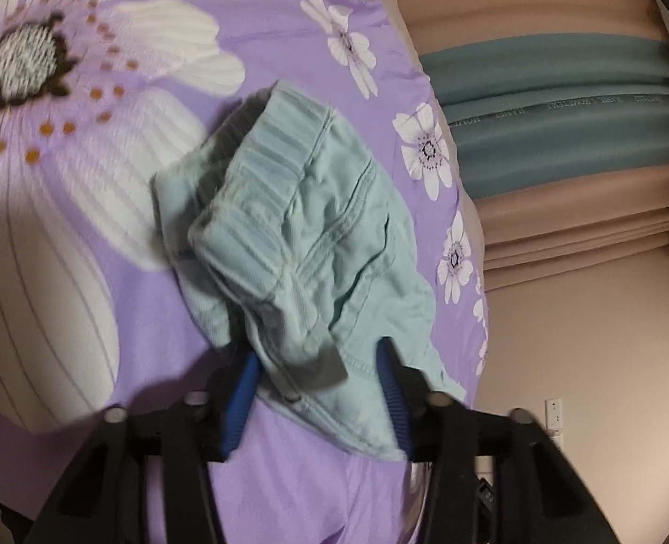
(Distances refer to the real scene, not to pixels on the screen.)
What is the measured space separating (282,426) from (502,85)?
1.49 metres

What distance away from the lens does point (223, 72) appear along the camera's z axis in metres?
0.13

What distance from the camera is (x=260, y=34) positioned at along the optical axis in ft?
0.57

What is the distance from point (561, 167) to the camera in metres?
1.09

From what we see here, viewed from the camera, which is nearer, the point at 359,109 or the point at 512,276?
the point at 359,109

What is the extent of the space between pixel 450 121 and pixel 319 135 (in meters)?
1.36

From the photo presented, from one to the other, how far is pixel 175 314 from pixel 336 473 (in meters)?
0.15

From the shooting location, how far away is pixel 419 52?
98.0 cm

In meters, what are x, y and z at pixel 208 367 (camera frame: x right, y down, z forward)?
(-0.051, 0.039, 0.104)

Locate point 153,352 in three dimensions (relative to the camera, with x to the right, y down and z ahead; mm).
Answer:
(-64, 29, 85)

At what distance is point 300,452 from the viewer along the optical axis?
137mm

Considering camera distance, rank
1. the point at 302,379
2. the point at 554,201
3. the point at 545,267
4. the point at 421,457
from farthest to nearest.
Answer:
the point at 545,267
the point at 554,201
the point at 302,379
the point at 421,457

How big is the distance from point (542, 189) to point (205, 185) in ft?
5.54

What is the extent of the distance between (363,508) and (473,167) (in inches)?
58.41

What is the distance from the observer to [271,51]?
18.6cm

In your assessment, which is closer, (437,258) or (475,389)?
(437,258)

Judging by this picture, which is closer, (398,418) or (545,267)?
(398,418)

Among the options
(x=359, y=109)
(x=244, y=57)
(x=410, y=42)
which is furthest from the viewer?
(x=410, y=42)

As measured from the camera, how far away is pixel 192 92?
4.47 inches

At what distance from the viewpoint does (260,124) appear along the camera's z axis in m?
0.10

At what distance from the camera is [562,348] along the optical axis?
47.27 inches

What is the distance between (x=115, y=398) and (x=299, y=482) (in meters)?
0.11

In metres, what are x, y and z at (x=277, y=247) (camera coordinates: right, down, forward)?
(-0.020, -0.009, 0.100)
